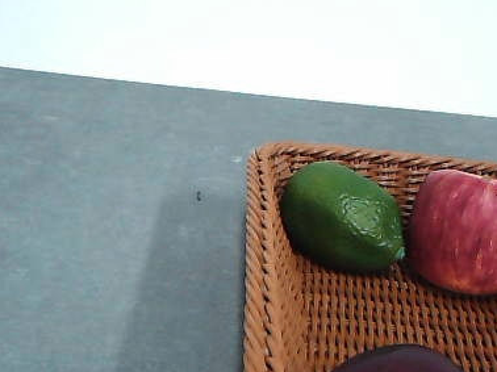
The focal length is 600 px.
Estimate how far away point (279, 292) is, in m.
0.266
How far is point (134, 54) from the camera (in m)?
0.689
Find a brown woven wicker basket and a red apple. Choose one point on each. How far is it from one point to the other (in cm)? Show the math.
Brown woven wicker basket: pixel (312, 316), depth ≈ 33.1 cm
Red apple: pixel (473, 226), depth ≈ 32.4 cm
Offset in the image plane ≈ 9.9 cm
Depth offset = 33.1 - 32.4 = 0.7 cm
Total distance = √(offset in the image plane² + depth offset²) = √(9.9² + 0.7²) = 9.9 cm
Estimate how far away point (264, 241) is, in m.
0.289
